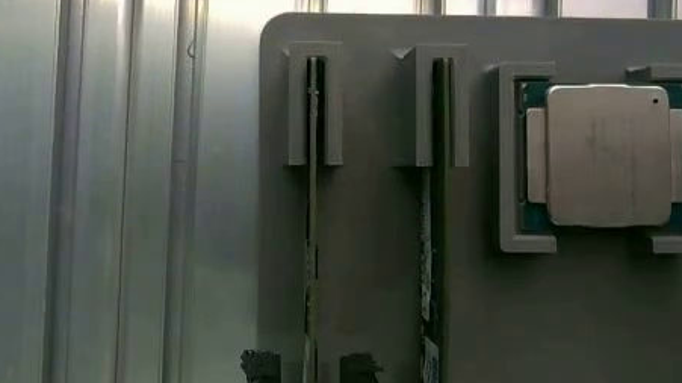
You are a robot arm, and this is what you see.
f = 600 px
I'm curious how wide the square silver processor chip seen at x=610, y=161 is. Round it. 4cm
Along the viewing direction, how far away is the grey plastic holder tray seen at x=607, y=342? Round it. 19cm
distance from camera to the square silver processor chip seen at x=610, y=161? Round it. 18cm
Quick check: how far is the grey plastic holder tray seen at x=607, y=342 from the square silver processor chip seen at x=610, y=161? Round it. 6cm
